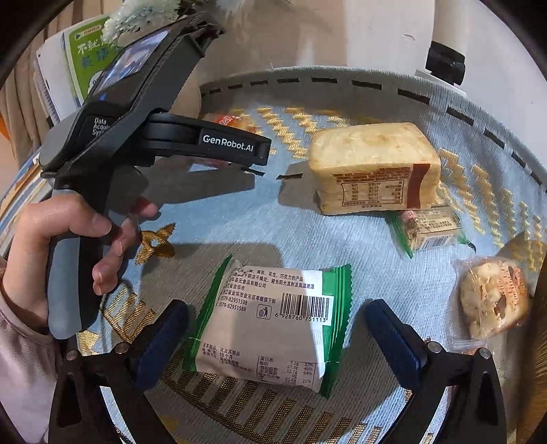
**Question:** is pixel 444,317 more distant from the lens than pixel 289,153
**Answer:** no

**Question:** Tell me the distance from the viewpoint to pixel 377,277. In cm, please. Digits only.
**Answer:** 11.1

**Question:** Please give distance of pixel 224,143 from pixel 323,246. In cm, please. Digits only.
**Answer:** 8.3

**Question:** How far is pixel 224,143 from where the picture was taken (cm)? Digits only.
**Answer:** 9.6

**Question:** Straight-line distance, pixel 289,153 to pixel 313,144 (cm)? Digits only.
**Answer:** 7.9

